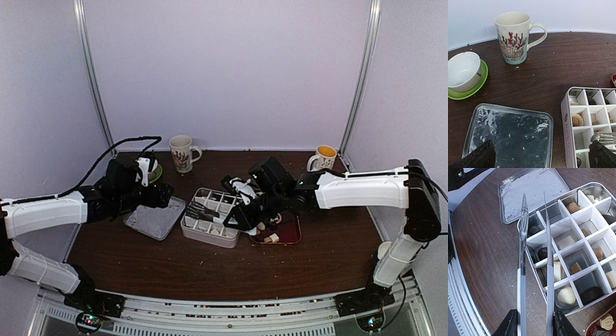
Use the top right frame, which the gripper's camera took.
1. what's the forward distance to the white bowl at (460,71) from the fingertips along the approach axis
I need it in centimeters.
20.9 cm
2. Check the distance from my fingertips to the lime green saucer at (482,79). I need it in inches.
10.2 in
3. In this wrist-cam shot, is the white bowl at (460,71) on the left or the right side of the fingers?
left
